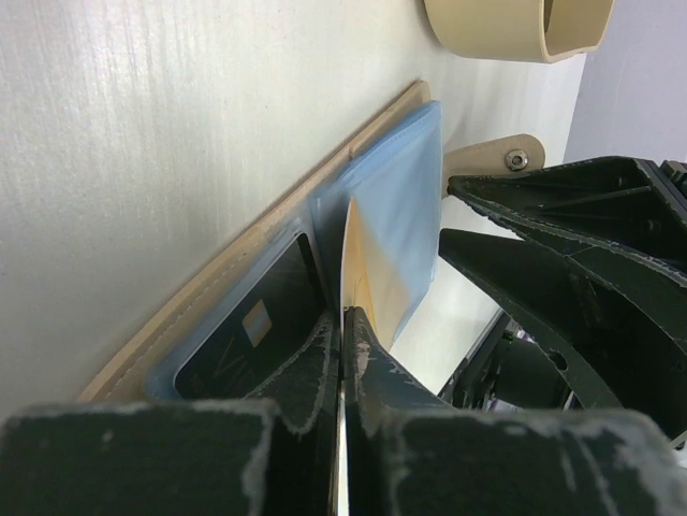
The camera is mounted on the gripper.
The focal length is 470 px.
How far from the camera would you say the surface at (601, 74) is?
58.0 cm
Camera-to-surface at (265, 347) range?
12.4 cm
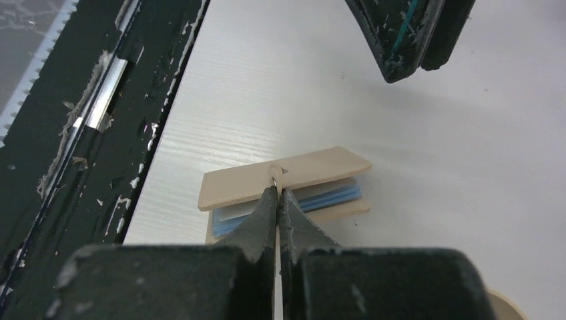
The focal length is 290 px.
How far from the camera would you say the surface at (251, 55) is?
27.1 cm
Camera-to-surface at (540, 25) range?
29.9 cm
